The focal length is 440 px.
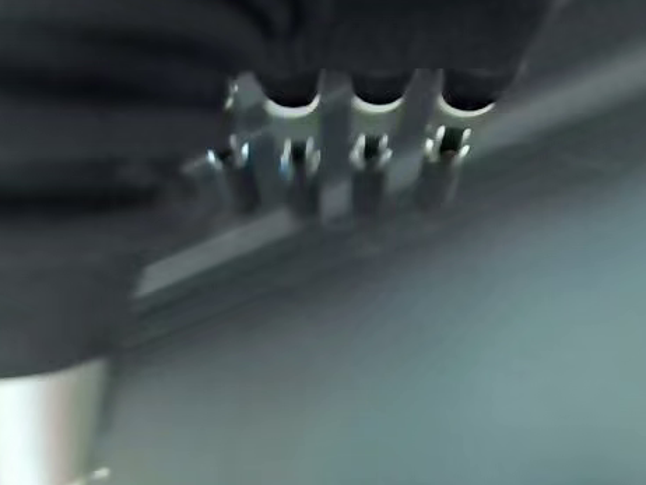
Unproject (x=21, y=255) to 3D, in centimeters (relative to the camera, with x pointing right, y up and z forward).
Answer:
(-4.8, -0.2, 7.2)

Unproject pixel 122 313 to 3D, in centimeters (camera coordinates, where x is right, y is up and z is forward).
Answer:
(-5.4, -1.9, 11.9)

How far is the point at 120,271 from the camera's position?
11.1cm

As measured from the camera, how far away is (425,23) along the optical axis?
6.8cm

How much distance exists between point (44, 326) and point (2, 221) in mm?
53

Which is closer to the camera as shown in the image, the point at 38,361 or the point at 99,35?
the point at 99,35

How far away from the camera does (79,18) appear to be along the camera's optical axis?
52mm

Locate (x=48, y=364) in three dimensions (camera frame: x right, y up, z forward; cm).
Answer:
(-7.1, -3.2, 11.3)

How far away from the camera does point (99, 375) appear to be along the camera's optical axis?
12.6cm

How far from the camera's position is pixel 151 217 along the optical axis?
0.253ft

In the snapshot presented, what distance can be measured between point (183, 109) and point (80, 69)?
1.4 centimetres

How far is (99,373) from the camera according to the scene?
0.413 feet

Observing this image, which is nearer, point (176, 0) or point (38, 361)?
point (176, 0)

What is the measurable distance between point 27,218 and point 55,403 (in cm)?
7.9

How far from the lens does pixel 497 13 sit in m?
0.07

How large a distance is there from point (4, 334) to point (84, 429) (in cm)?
4.5

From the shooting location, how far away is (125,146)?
0.215 feet

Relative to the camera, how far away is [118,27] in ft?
0.18

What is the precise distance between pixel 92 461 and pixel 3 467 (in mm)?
26
